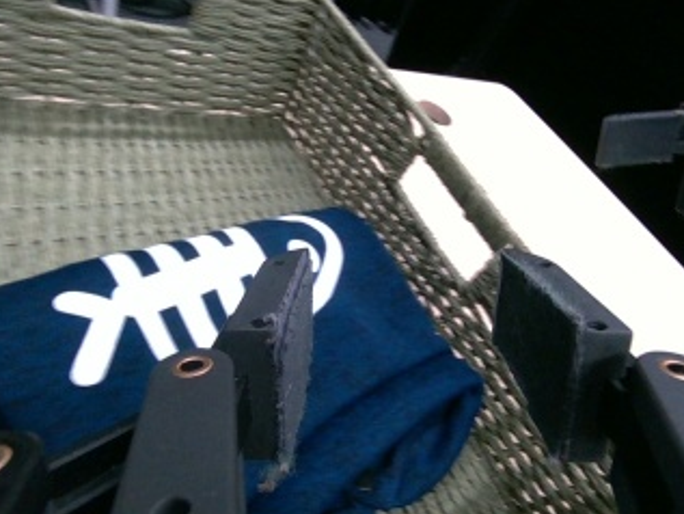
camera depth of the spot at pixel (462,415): 24.0 centimetres
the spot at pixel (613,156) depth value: 23.1 centimetres
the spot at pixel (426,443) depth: 23.0 centimetres
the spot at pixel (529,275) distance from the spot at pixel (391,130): 22.6 centimetres
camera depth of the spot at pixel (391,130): 29.8 centimetres
